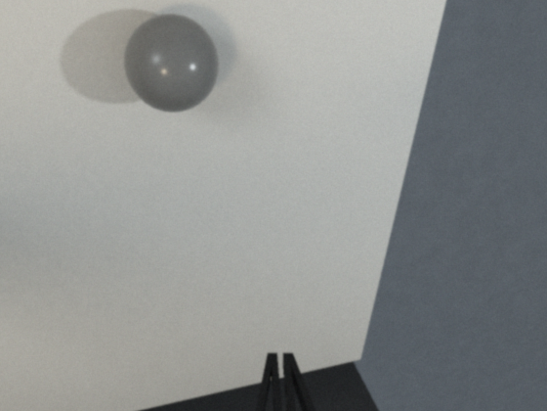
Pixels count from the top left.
Q1. Depth estimate for the ball at 171,63, please. Report lengths in m.
A1. 0.307

Q2. Distance of the surface at 324,159 relative to the ball at 171,63? Report lengths in m.
A2. 0.206

Q3. distance from camera to the surface at 320,226? Report lengths in m.
A3. 0.522

Q4. How far away does the surface at 324,159 sit from the point where this was shot? Report lengths in m.
A4. 0.472

